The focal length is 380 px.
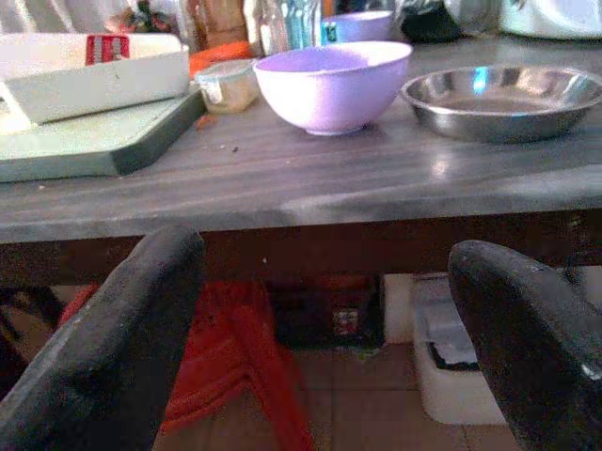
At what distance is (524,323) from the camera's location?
7.0cm

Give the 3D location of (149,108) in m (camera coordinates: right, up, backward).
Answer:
(-0.177, 0.136, -0.436)

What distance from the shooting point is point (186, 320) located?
0.087 meters

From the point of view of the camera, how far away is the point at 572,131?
29.5 cm

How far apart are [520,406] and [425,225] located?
0.185 meters

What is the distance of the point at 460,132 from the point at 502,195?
8.0cm

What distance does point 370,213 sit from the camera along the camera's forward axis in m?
0.249

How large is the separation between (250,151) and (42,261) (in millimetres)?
188

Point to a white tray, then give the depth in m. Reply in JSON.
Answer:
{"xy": [89, 69], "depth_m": 0.418}

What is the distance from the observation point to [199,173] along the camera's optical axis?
310mm

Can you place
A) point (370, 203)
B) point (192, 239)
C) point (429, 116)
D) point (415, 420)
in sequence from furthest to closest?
point (415, 420)
point (429, 116)
point (370, 203)
point (192, 239)

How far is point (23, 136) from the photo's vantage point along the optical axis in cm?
39.2

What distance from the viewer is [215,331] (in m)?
0.552

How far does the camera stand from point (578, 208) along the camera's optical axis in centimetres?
23.4

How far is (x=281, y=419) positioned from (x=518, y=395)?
0.686 m

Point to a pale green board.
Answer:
(95, 141)

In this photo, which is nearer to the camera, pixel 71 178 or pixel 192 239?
pixel 192 239

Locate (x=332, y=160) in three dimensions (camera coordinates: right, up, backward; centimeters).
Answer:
(2.4, 5.2, -30.2)

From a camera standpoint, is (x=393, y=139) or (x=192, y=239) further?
(x=393, y=139)
